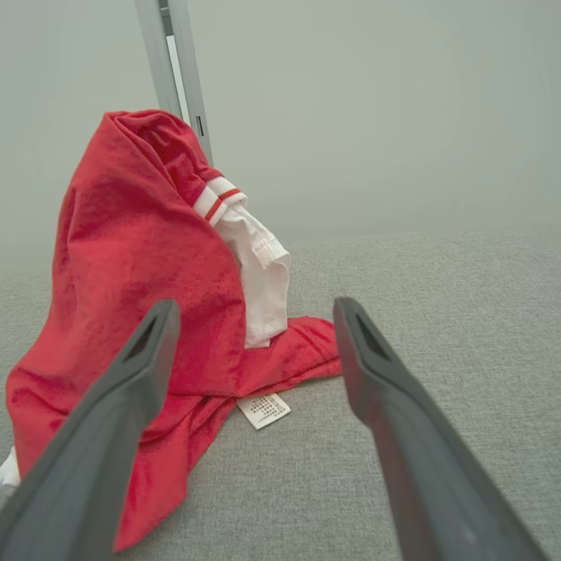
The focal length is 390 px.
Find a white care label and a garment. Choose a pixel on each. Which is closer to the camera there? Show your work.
White care label: pixel (263, 407), depth ≈ 24.9 cm
Garment: pixel (142, 252), depth ≈ 20.9 cm
Comparison: 20.9 < 24.9
Closer to the camera: garment
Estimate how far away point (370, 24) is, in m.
0.60
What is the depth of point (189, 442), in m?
0.23
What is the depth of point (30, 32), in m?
0.66
